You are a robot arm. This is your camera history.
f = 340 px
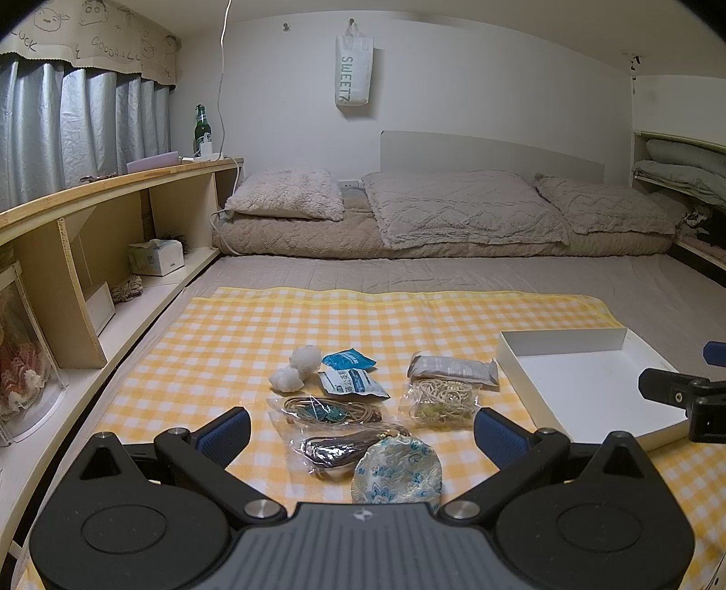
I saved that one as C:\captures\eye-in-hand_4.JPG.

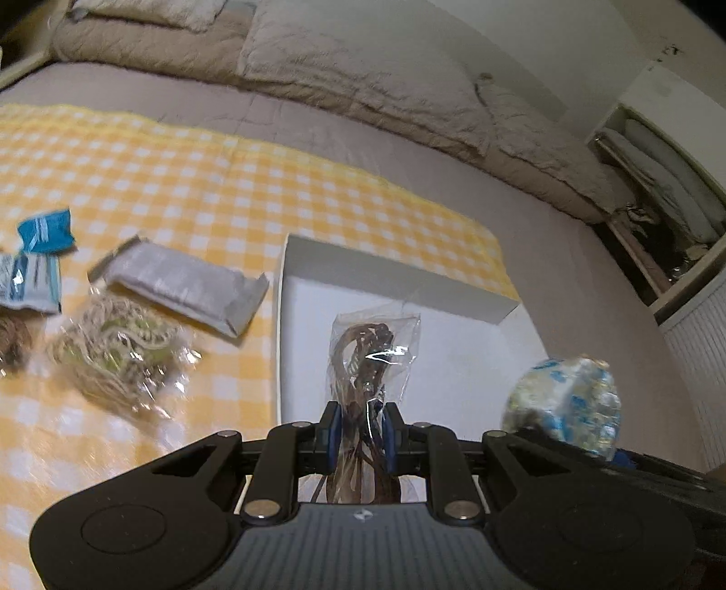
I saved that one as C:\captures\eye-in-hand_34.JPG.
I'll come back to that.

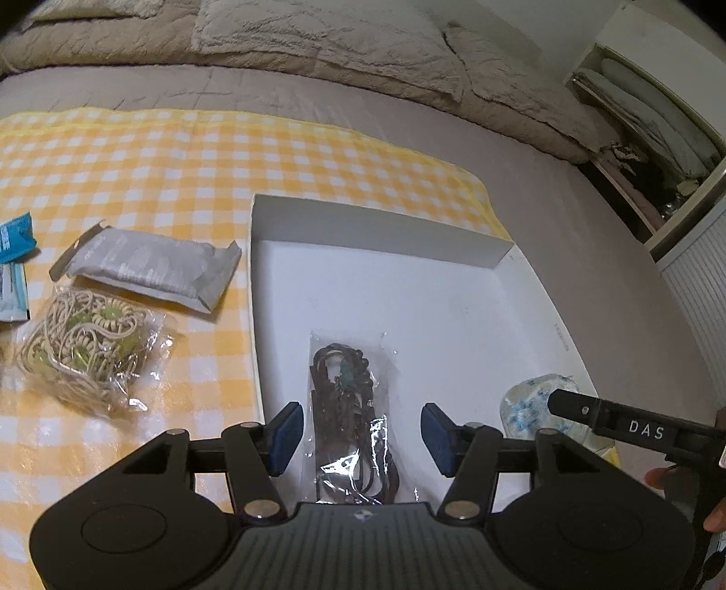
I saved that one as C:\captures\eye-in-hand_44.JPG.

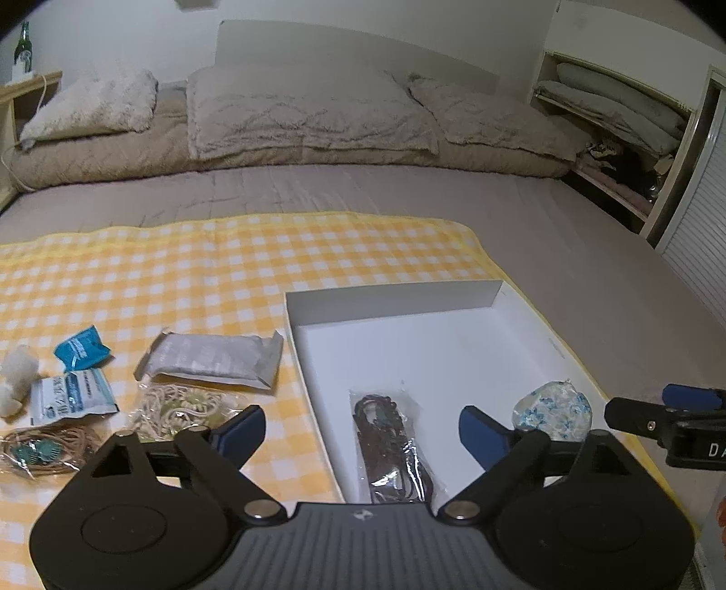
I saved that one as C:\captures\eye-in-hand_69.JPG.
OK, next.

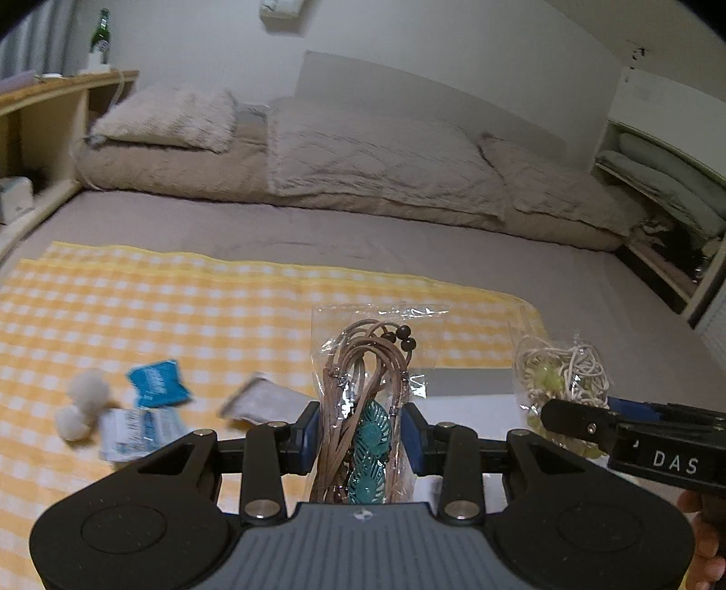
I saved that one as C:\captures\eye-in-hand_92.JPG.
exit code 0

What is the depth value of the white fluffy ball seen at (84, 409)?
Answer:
9 in.
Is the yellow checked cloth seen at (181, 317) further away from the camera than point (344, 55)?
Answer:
No.
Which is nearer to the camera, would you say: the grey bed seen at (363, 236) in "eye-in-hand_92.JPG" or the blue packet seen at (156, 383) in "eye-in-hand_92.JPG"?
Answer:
The blue packet.
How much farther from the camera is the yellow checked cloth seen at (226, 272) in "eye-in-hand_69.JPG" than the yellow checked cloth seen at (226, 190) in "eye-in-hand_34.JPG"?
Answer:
3 in.
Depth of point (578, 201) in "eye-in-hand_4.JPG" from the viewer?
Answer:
43 in.
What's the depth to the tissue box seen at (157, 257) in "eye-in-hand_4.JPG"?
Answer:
30 in.
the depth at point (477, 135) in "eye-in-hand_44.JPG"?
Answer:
30 in.
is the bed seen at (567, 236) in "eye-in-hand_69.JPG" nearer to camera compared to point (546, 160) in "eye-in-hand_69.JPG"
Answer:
Yes.
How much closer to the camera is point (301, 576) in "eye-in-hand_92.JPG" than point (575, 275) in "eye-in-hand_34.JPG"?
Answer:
27 in.
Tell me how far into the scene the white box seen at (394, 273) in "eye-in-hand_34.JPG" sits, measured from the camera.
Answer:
14 in.
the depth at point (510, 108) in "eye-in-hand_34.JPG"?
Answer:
34 in.
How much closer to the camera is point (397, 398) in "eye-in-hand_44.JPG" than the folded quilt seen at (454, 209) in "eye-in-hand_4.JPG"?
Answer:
31 in.
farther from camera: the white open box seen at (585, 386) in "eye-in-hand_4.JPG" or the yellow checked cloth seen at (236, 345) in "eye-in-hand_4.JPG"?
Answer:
The yellow checked cloth.
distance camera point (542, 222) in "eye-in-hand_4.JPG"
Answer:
41 in.
